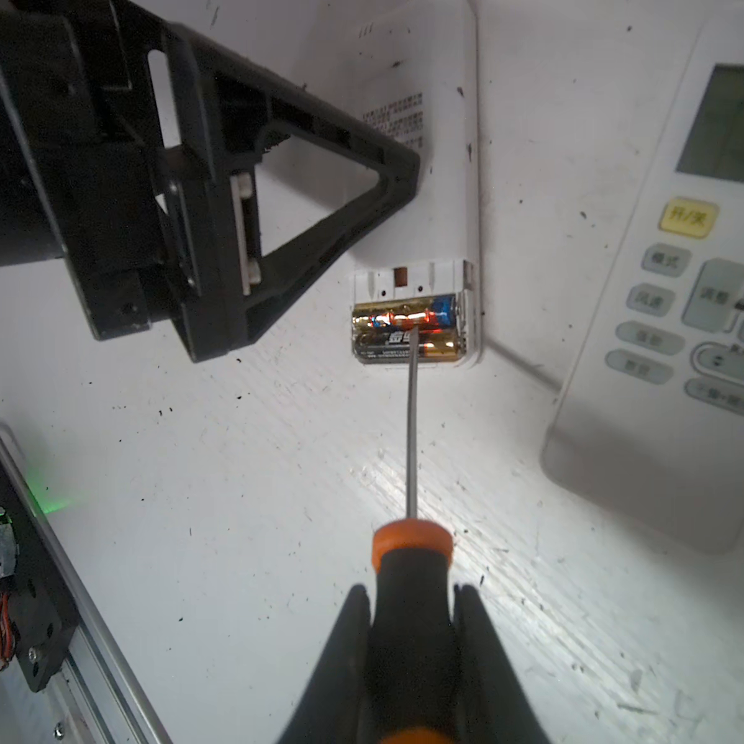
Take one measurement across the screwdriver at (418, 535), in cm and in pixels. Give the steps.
Physical size ≈ 1.7 cm
Edge pixels: (374, 535), (451, 535)
Size in pixels = 451 − 374 = 77 px
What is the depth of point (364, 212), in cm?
13.5
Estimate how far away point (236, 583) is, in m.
0.21
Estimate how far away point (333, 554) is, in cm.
18.6
